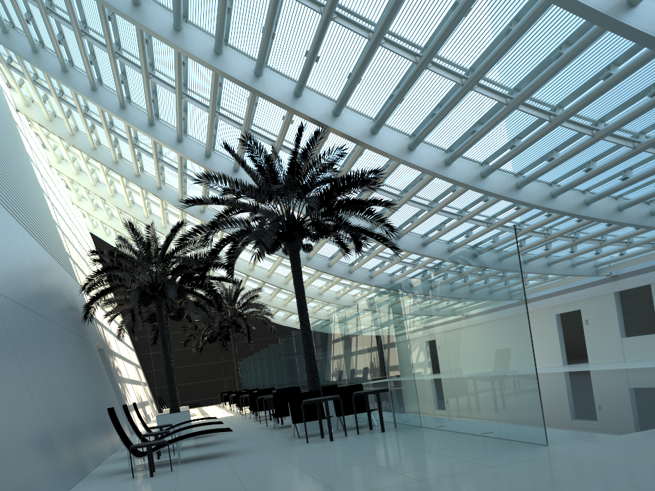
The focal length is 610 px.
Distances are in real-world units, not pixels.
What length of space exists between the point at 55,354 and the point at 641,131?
1264 centimetres

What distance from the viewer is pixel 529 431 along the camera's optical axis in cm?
725

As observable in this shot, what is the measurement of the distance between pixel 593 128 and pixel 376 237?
507 centimetres

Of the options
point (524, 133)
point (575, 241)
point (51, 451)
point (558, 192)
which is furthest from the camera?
point (575, 241)

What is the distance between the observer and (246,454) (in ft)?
33.8

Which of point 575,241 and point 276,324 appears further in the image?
point 276,324

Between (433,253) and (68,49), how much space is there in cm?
1275

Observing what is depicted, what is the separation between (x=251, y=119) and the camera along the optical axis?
16.7 metres

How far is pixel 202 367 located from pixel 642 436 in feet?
126

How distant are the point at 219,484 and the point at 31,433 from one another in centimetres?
285

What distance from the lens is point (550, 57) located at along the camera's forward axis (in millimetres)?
11357

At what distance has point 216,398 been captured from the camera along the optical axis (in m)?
42.2

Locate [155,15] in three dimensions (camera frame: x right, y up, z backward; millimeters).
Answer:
(-3681, 4822, -14272)

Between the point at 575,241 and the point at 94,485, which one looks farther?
the point at 575,241

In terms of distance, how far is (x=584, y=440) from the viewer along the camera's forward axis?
7014 millimetres

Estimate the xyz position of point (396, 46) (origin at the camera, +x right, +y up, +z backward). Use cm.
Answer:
(125, 356, -1206)

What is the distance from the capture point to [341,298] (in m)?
32.7

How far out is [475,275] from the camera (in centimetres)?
841

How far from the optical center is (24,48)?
1964 centimetres

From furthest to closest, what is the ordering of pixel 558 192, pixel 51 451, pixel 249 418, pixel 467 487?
pixel 249 418
pixel 558 192
pixel 51 451
pixel 467 487

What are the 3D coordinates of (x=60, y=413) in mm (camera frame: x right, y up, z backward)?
(-4737, -2946, -10528)

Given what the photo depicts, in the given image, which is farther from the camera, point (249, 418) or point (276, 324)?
point (276, 324)

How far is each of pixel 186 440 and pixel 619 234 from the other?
47.3 feet
